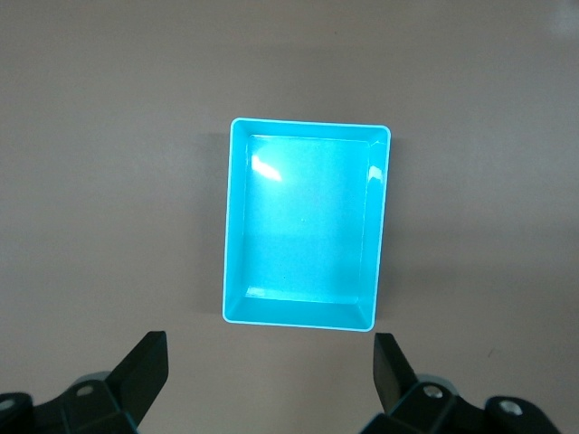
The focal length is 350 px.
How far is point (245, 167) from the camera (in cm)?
62.2
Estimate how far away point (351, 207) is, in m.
0.634
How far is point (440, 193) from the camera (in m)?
0.629
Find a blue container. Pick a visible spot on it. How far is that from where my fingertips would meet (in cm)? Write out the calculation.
Where the fingertips would meet: at (270, 353), depth: about 16.4 cm
Blue container: at (306, 194), depth: about 63.3 cm
Ahead = object depth - fingertip depth = 63.3 - 16.4 = 46.9 cm
Right of the fingertips: about 3.5 cm
Down from the fingertips: about -10.9 cm
Straight-line distance = sqrt(ahead^2 + right^2 + down^2) = sqrt(46.9^2 + 3.5^2 + (-10.9)^2) = 48.3 cm
